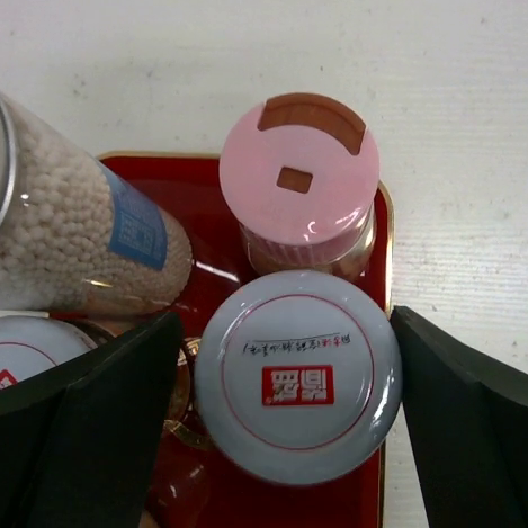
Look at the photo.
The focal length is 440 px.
1. What's the grasp width for the pink-capped bottle @ column 297, row 173?
about 44 mm
2. How far is it from the pink-capped bottle @ column 297, row 173 over to the white-capped bottle @ column 297, row 376?
about 57 mm
3. distance from camera to the pink-capped bottle @ column 297, row 173?
about 125 mm
4. Please tell me the depth of the white-capped bottle @ column 297, row 376 as seen from the camera.
about 123 mm
